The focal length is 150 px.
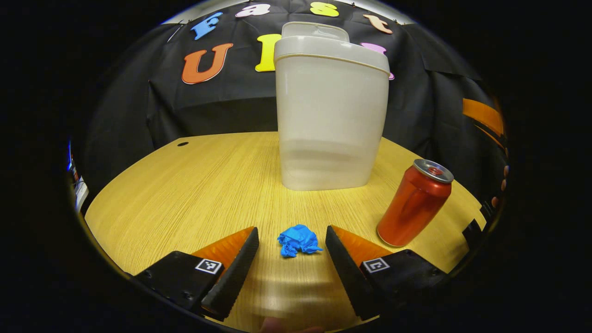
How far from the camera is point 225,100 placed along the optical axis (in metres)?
0.54

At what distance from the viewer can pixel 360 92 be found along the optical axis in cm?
16.4

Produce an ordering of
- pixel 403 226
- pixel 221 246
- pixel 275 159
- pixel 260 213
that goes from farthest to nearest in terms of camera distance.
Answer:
pixel 275 159 > pixel 260 213 > pixel 403 226 > pixel 221 246

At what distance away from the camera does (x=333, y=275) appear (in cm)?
11.0

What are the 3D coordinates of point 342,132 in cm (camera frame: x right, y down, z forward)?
(7.0, -6.2, 20.1)

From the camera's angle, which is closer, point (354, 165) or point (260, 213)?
point (260, 213)

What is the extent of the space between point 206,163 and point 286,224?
0.905 feet

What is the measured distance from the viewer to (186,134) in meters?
0.59

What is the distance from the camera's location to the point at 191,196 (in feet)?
0.69

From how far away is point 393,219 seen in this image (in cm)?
12.7

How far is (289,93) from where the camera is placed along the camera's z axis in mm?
167

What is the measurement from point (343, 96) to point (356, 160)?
0.389 feet

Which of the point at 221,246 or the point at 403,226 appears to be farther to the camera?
the point at 403,226

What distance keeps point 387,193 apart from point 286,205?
18.8 centimetres

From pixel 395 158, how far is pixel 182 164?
2.020 ft

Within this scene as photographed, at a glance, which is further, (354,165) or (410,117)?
(410,117)

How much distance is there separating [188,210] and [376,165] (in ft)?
1.35

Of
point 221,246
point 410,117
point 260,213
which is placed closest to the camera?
point 221,246

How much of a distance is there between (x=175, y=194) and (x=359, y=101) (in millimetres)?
356

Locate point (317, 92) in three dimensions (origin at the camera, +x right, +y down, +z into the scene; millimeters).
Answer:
(29, -114, 165)

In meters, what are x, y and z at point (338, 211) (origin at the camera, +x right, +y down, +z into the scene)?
(0.065, 0.068, 0.202)

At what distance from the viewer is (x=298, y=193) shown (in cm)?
24.2

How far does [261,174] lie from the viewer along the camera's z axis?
294 millimetres
